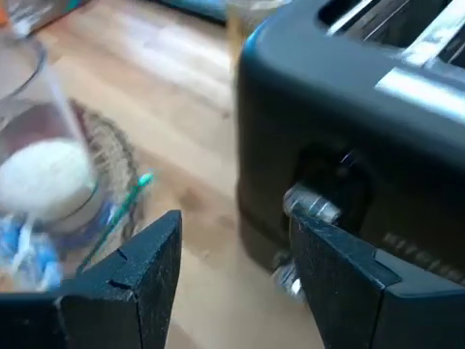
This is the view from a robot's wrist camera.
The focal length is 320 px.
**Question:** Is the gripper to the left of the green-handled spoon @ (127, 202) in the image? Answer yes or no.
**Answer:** no

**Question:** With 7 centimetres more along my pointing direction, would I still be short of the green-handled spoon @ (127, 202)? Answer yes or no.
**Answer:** yes

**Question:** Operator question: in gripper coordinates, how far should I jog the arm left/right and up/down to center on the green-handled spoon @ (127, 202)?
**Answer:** 8.7 centimetres to the left, 6.8 centimetres down

